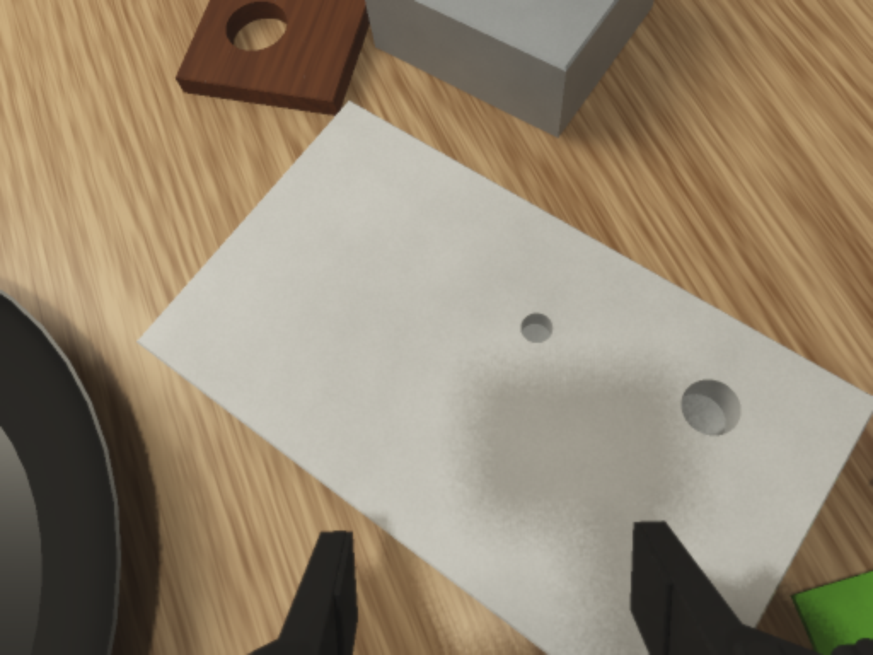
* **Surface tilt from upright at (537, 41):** 89 degrees
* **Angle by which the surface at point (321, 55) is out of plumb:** 90 degrees
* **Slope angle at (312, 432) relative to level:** 0 degrees
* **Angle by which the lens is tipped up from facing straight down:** 22 degrees
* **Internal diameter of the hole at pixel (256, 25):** 0.02 metres
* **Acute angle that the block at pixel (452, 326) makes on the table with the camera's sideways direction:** 36 degrees
